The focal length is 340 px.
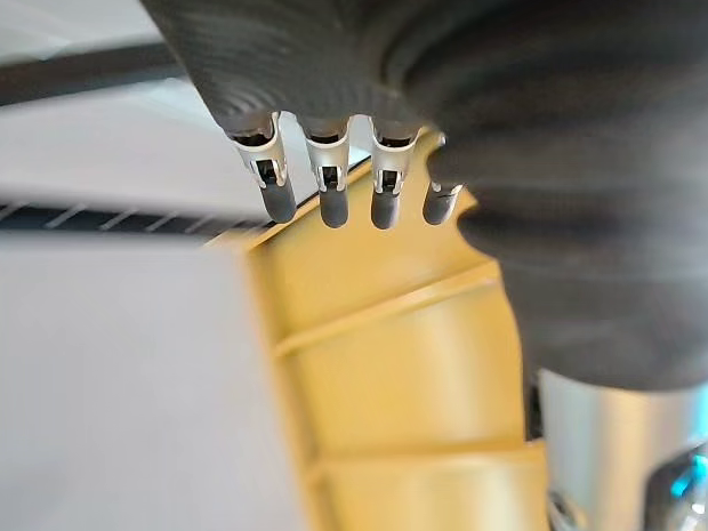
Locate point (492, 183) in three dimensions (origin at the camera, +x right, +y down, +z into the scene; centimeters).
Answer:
(2.3, -1.4, 5.8)

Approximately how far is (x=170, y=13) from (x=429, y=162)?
0.056 m

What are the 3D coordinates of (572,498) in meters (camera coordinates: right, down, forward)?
(0.043, 0.045, 0.064)

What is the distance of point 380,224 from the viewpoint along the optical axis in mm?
190

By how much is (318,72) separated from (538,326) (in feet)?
0.221

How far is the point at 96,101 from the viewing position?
0.288 m

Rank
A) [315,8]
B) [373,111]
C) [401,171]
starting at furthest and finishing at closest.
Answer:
[401,171], [373,111], [315,8]

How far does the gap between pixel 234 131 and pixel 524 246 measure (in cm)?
9.7

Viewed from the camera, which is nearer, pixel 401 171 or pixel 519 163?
pixel 519 163

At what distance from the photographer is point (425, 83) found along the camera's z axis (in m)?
0.061

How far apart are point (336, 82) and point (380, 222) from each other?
0.116m

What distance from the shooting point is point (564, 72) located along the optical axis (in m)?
0.045

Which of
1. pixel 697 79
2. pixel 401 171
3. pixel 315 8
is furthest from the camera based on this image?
pixel 401 171

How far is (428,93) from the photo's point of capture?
0.062 m

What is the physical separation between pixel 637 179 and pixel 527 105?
0.71 inches

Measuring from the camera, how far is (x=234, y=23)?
66 millimetres

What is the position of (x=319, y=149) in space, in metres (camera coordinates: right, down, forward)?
(-0.015, -0.049, 0.147)

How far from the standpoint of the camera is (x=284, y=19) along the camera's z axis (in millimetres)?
64

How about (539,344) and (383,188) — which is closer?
(539,344)

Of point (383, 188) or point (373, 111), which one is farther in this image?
point (383, 188)

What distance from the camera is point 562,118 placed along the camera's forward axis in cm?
4.7

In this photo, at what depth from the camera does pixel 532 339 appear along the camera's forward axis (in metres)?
0.064
